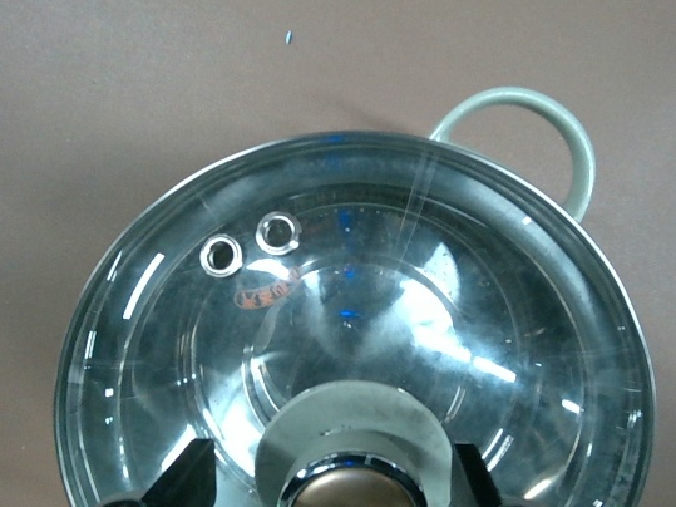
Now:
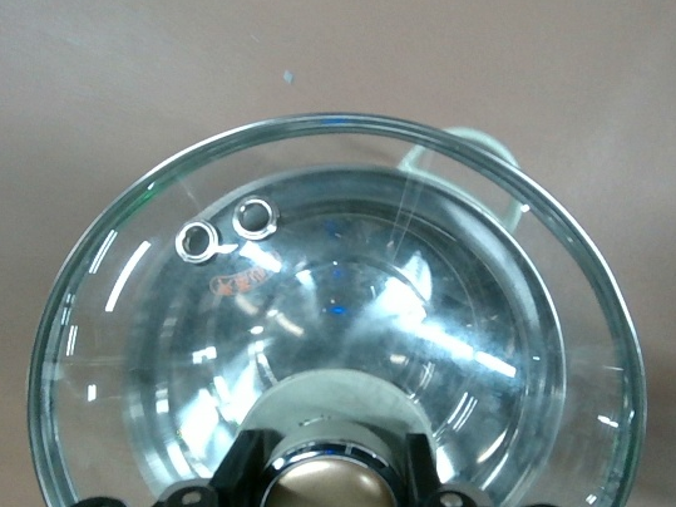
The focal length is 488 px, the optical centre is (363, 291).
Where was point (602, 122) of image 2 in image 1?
[674, 90]
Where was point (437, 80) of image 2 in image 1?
[470, 40]
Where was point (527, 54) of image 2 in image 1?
[582, 6]
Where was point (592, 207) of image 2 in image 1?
[658, 196]
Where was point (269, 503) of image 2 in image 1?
moved
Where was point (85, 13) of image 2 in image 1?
out of view
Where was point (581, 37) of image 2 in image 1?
out of view
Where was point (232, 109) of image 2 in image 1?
[222, 77]
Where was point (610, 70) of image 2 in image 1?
out of view
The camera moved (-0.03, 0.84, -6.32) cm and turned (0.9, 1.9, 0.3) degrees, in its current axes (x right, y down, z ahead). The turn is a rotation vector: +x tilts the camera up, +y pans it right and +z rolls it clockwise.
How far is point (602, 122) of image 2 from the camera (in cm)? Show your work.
Same point in image 1: (674, 90)
Lens distortion: small
With the camera's turn undone = (674, 90) rotated by (-0.9, -1.9, -0.3) degrees = (649, 101)
Shift in x = 649 - 602 = 47 px
Pixels from centre = 649 - 363 = 286 px
Depth = (focal length · move right - pixels from centre · move ahead) / shift = (488 · (-0.03) - 286 · (-6.32)) / 47 = (-14.64 - (-1807.52)) / 47 = 1792.88 / 47 = 38.1 cm
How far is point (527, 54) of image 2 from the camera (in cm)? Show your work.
Same point in image 1: (582, 6)
Lens distortion: small
With the camera's turn undone = (582, 6) rotated by (-0.9, -1.9, -0.3) degrees = (560, 19)
Shift in y = 19 - 54 = -35 px
Pixels from centre = 19 - 291 = -272 px
Depth = (focal length · move down - pixels from centre · move ahead) / shift = (488 · 0.84 - (-272) · (-6.32)) / (-35) = (409.92 - 1719.04) / (-35) = -1309.12 / (-35) = 37.4 cm
